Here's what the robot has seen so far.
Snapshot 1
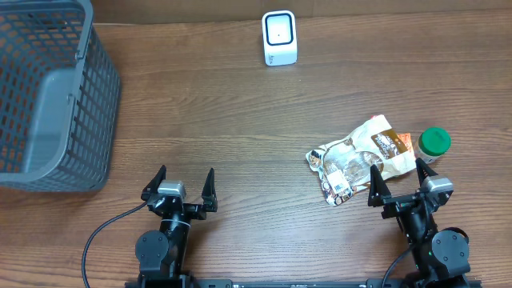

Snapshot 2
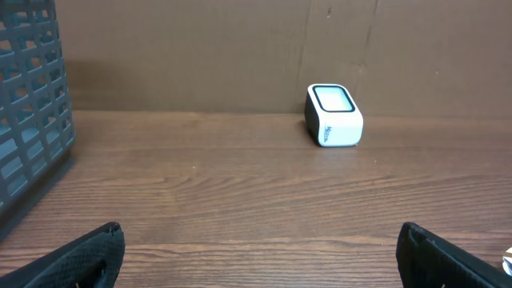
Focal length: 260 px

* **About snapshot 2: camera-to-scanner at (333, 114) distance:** 19.1 inches
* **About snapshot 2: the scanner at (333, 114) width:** 4.4 inches
